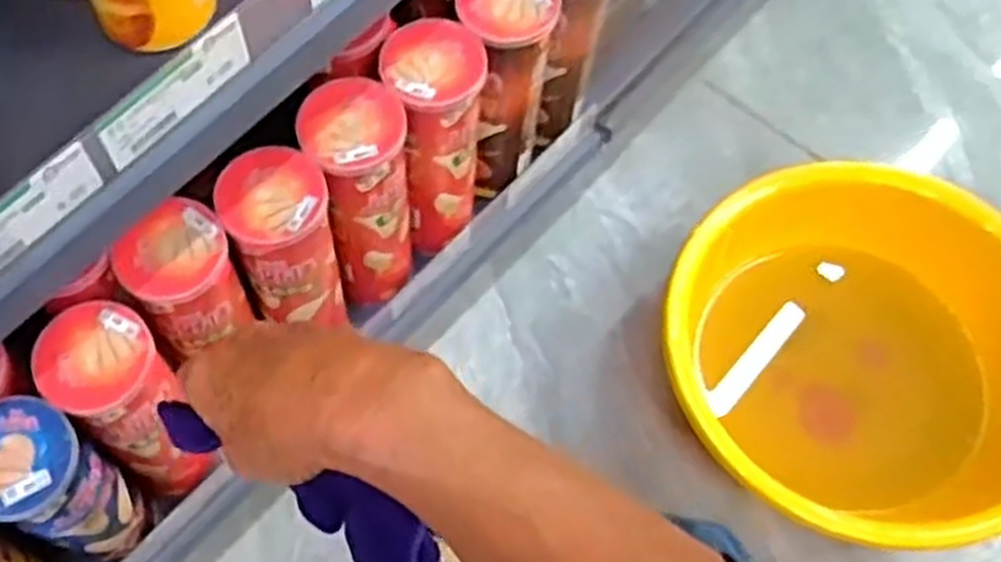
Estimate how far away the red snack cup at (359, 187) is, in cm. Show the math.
Edge pixels: (331, 79), (398, 291)
Real span ≈ 16.3 cm
Apparent span = √((398 − 331)² + (291 − 79)²) = 222 px
Focal length ≈ 930 px
Distance from the camera = focal length × real span ÷ apparent span = 930 × 16.3 ÷ 222 = 68.3 cm
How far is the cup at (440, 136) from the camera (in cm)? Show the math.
Edge pixels: (415, 20), (458, 234)
Real span ≈ 16.3 cm
Apparent span = √((458 − 415)² + (234 − 20)²) = 218 px
Distance from the camera = focal length × real span ÷ apparent span = 930 × 16.3 ÷ 218 = 69.5 cm
